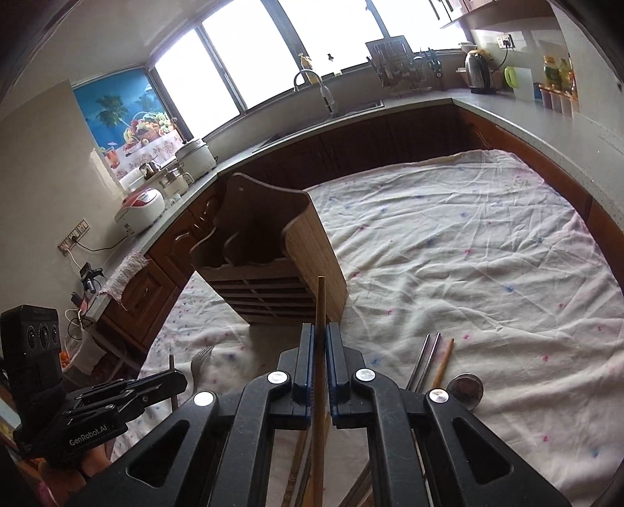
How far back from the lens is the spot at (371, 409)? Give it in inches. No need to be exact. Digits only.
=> 3
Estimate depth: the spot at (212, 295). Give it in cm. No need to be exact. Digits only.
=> 43
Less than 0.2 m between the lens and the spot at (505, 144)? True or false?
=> False.
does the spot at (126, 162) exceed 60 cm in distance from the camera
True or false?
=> True.
